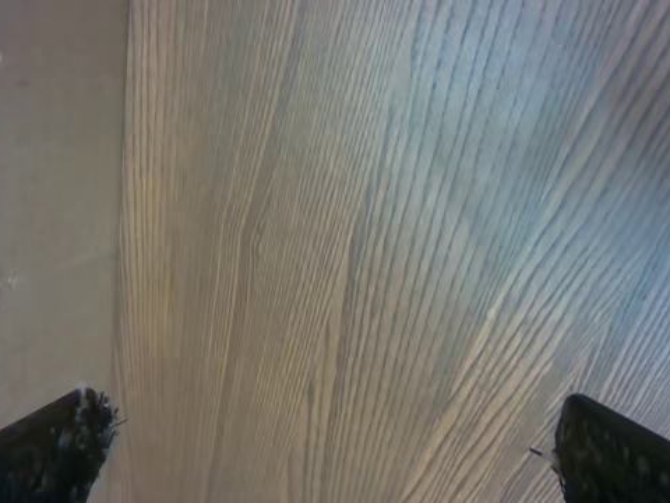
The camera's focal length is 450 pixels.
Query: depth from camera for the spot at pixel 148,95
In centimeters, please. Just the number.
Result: 41.1
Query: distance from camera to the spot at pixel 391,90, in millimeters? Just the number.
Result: 319
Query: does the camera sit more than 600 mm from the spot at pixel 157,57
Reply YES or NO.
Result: NO
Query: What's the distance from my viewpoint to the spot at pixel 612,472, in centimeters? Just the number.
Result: 7.8
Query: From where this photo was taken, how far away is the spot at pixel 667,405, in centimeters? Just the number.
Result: 30.4
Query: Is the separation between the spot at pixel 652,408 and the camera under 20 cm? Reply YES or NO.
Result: NO
